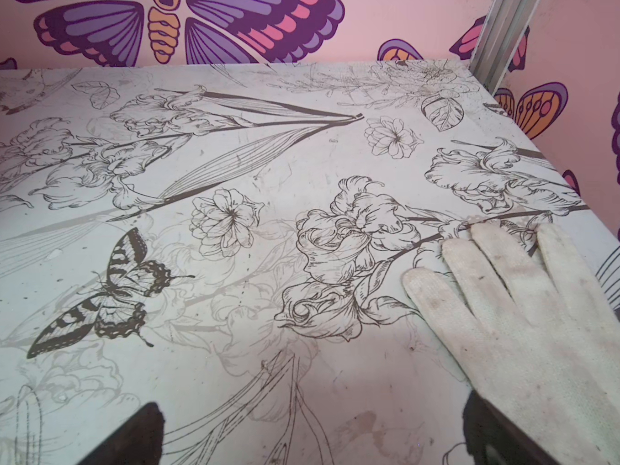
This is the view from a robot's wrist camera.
the white work glove at (x=619, y=413) left/right from fingers: Right: 0.156 m.
approach-axis distance from the fingertips to the white work glove at (x=619, y=413): 0.044 m.
